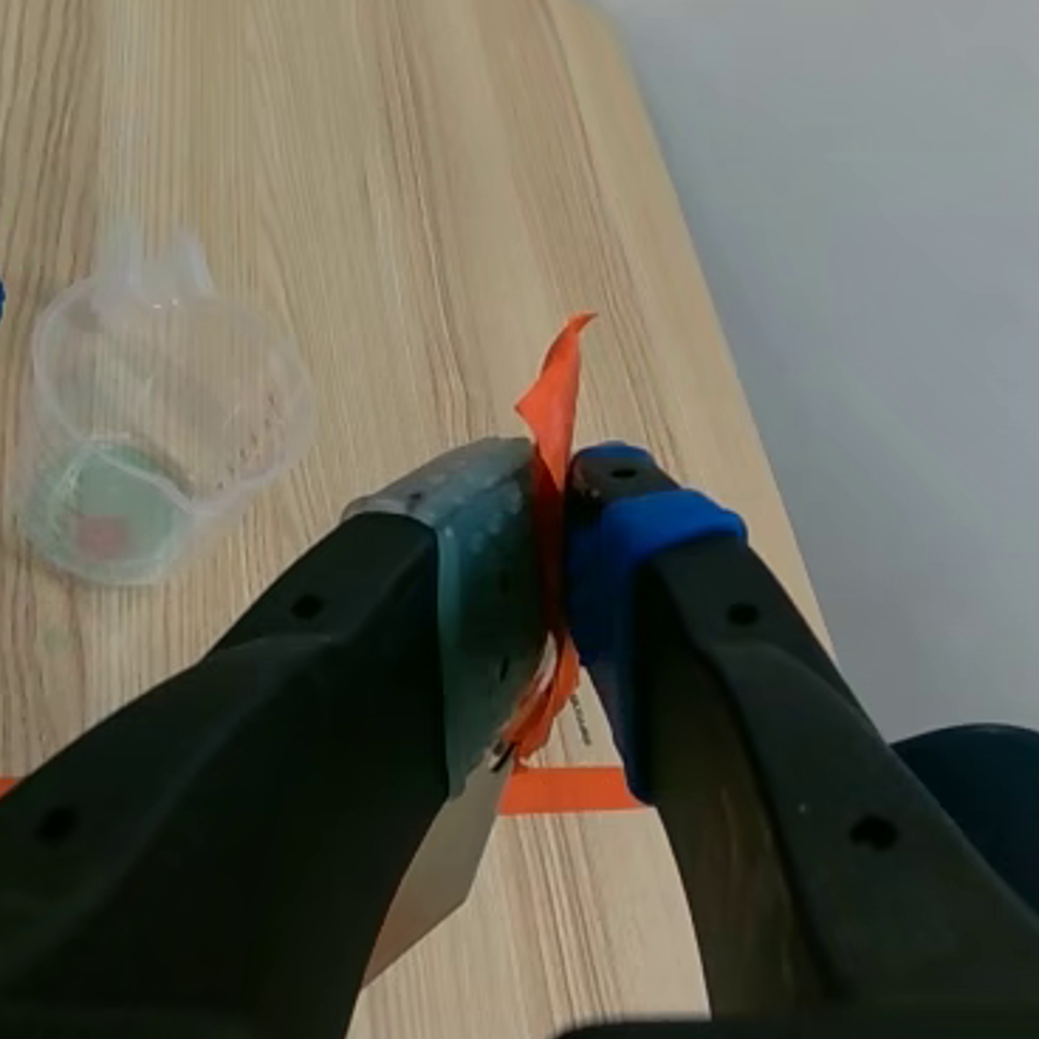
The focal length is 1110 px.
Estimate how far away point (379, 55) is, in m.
0.695
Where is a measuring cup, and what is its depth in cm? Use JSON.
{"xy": [173, 399], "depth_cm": 43.5}
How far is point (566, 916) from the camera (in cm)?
43.7
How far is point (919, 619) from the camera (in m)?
1.211
